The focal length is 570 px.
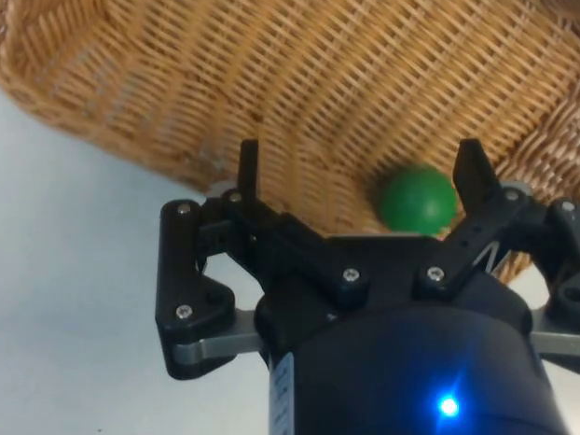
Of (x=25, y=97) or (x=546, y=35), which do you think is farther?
(x=546, y=35)

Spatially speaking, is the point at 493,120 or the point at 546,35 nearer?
the point at 546,35

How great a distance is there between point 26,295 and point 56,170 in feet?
0.364

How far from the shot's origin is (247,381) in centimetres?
47.2

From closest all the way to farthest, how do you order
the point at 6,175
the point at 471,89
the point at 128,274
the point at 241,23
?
the point at 241,23 → the point at 471,89 → the point at 6,175 → the point at 128,274

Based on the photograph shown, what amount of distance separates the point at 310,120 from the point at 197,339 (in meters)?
0.200

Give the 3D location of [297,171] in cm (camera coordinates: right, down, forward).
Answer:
(0.4, -2.6, 31.6)

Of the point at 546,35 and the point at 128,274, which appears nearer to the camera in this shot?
the point at 546,35

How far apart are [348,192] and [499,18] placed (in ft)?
0.393

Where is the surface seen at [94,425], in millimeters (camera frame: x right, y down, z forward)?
(-170, 180, 493)

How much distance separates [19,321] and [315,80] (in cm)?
27.9

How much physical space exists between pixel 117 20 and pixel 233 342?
0.198 metres

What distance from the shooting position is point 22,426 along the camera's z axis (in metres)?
0.487

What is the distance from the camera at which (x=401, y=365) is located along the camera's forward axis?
0.109 m

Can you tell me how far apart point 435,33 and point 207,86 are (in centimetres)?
12.1

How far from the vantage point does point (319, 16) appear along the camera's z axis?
11.22 inches

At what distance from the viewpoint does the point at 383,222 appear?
339 mm

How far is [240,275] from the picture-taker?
402 mm

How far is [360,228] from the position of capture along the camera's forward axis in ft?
1.076

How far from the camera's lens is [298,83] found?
1.000 ft

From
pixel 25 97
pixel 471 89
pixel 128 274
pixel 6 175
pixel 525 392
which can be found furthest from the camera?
pixel 128 274

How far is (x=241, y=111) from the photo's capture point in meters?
0.307

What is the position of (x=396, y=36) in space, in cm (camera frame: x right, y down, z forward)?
(5.5, -9.2, 29.4)
